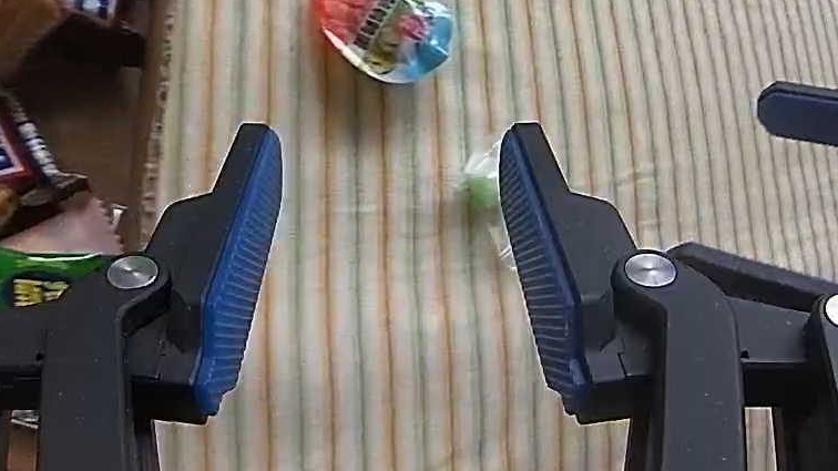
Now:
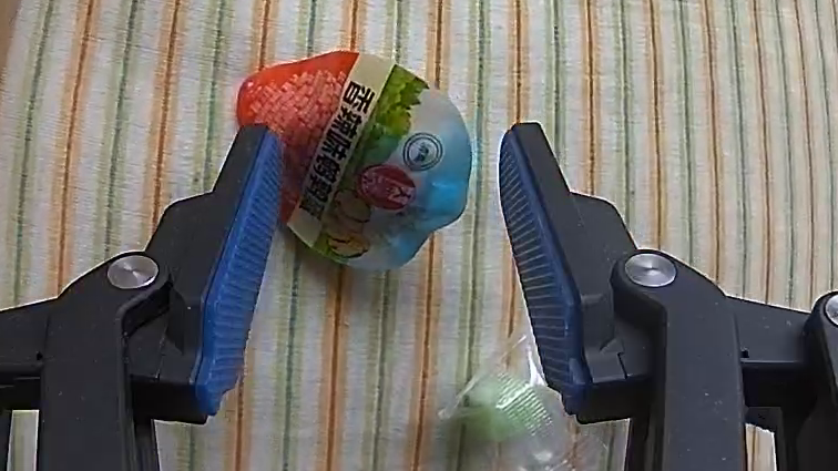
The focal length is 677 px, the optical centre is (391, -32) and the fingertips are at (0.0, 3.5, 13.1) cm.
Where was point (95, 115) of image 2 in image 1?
[226, 17]
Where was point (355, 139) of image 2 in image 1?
[393, 6]
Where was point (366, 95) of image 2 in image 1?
out of view
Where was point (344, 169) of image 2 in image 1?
[386, 18]
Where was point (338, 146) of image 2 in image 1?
[380, 9]
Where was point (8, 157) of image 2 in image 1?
[174, 46]
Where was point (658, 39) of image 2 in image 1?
out of view
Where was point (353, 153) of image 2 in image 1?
[392, 11]
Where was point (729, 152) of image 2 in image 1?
[626, 36]
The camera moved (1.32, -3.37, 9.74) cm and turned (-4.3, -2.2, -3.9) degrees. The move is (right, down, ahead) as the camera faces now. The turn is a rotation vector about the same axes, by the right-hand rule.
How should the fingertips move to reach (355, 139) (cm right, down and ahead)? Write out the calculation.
Match in image 1: (393, 6)
Lens distortion: small
With the camera's turn undone = (393, 6) rotated by (4.3, 2.2, 3.9) degrees = (418, -44)
Disparity in y = -44 − 139 = -183 px
Pixels from centre = -44 − (-32) = -12 px
Depth = (focal length × move down − pixels from centre × move ahead) ÷ disparity = (677 × (-3.37) − (-12) × 9.74) ÷ (-183) = (-2281.49 − (-116.88)) ÷ (-183) = -2164.61 ÷ (-183) = 11.8 cm
Right of the camera = (x − centre x) × depth ÷ focal length = (355 − 391) × 11.8 ÷ 677 = -0.6 cm
Down from the camera = (y − centre y) × depth ÷ focal length = (139 − (-32)) × 11.8 ÷ 677 = 3.0 cm
Offset = (right, down, depth) − fingertips = (-0.6, 3.0, 11.8) − (0.0, 3.5, 13.1) = (-0.6, -0.5, -1.3) cm
Between the fingers? yes
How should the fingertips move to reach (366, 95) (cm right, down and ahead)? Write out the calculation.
Match in image 1: out of view, so can't triangulate
Depth by eye ≈ 11.4 cm
Right of the camera = (x − centre x) × depth ÷ focal length = (366 − 391) × 11.4 ÷ 677 = -0.4 cm
Down from the camera = (y − centre y) × depth ÷ focal length = (95 − (-32)) × 11.4 ÷ 677 = 2.1 cm
Offset = (right, down, depth) − fingertips = (-0.4, 2.1, 11.4) − (0.0, 3.5, 13.1) = (-0.4, -1.4, -1.7) cm
Between the fingers? maybe
